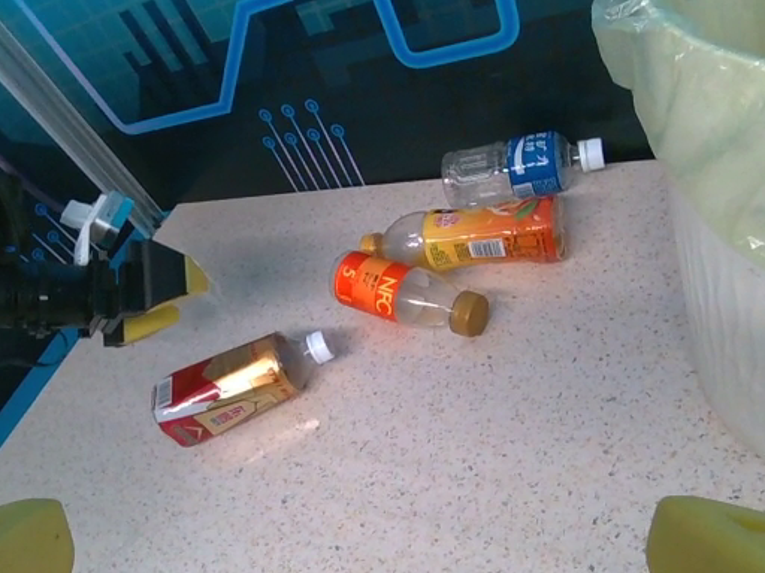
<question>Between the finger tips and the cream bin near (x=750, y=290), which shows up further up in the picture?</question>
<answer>the cream bin near (x=750, y=290)</answer>
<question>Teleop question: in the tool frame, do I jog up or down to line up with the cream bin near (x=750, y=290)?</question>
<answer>down</answer>
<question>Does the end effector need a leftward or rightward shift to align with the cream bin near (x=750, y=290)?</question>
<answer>right</answer>
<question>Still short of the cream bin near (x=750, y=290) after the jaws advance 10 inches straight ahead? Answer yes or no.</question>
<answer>no</answer>
